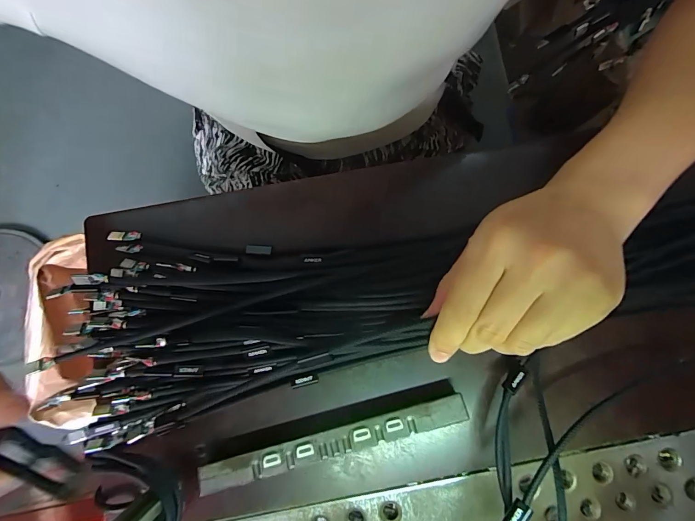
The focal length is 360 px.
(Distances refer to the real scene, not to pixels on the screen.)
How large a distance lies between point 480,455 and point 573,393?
78mm

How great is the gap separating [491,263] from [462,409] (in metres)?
0.12

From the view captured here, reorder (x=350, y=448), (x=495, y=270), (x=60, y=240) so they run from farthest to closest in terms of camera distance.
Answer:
(x=60, y=240), (x=350, y=448), (x=495, y=270)

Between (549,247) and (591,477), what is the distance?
193 mm

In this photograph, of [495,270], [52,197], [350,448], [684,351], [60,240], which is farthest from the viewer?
[52,197]

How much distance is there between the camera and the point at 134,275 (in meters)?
0.26

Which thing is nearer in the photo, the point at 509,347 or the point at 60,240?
the point at 509,347

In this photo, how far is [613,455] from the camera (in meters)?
0.25

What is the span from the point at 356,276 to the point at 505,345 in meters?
0.11

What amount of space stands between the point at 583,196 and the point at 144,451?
1.051 feet

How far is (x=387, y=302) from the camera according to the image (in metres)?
0.24

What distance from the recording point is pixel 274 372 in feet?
0.81

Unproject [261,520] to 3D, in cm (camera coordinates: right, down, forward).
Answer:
(-5.8, 17.5, 24.4)

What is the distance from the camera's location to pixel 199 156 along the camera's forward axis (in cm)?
47.8

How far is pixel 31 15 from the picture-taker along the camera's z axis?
7.28 inches

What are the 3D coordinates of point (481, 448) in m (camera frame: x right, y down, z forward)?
(0.094, 0.131, 0.253)

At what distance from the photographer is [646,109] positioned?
0.676ft

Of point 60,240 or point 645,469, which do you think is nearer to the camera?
point 645,469

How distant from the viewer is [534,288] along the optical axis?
0.17 m

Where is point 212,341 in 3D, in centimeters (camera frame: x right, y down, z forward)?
(-8.5, 5.1, 22.8)

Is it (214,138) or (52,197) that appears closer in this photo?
(214,138)

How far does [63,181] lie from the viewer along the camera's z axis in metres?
1.22

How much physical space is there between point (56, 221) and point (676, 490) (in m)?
1.54
